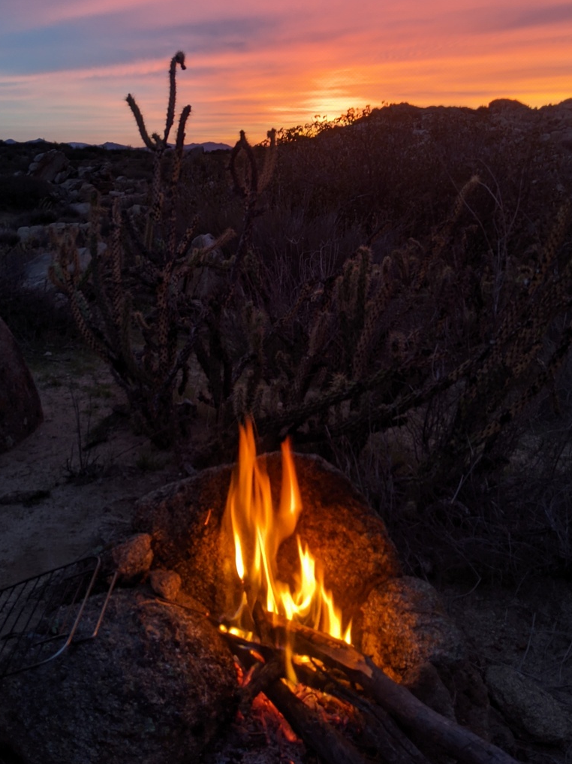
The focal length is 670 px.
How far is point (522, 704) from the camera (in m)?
2.090
